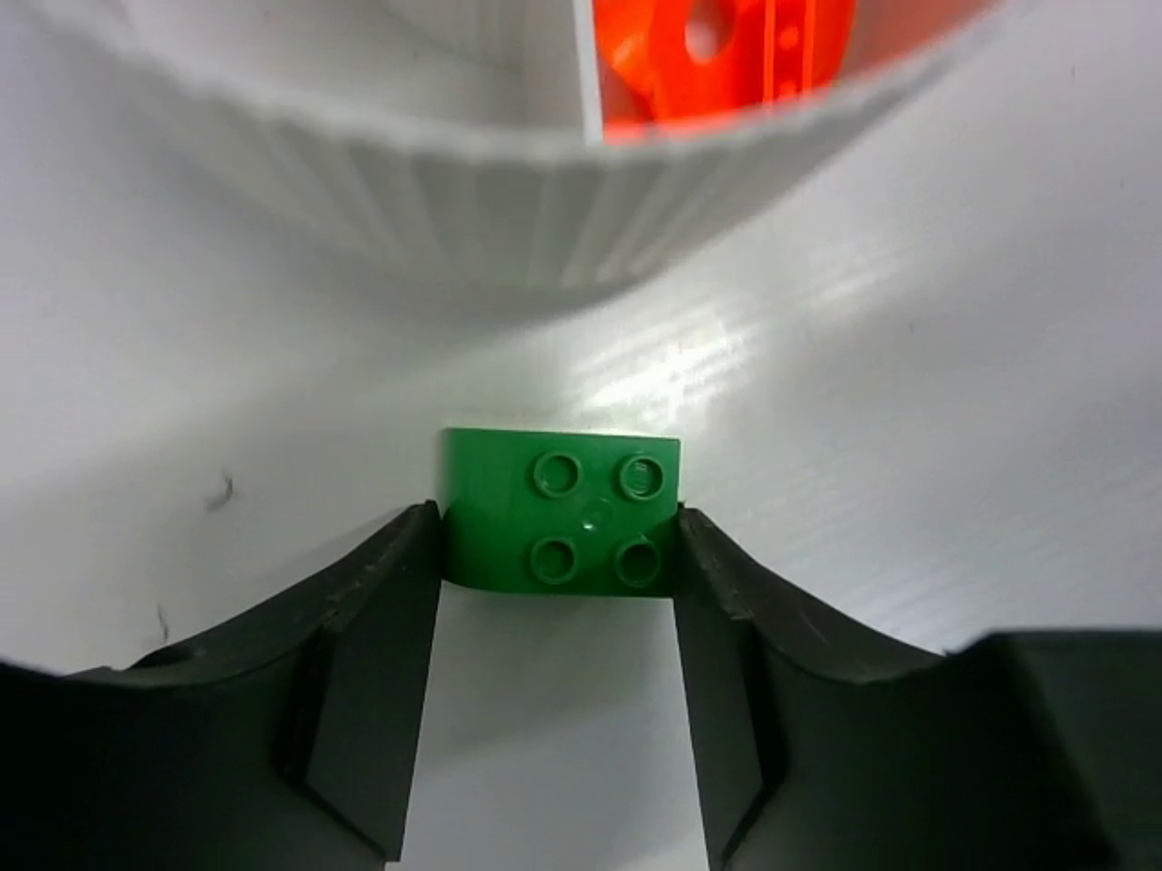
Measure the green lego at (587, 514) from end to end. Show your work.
Actual size ≈ 4.5 cm
Endpoints: (445, 508), (674, 519)
Size in the image = √((674 − 445)² + (519 − 508)²) = 229 px
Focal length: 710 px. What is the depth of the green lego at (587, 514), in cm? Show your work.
Distance = focal length × actual size ÷ size in the image = 710 × 4.5 ÷ 229 = 14.0 cm
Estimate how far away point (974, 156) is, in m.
0.166
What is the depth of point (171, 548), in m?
0.146
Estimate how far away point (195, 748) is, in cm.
5.3
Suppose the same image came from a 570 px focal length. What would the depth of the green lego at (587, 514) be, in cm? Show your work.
Distance = focal length × actual size ÷ size in the image = 570 × 4.5 ÷ 229 = 11.2 cm
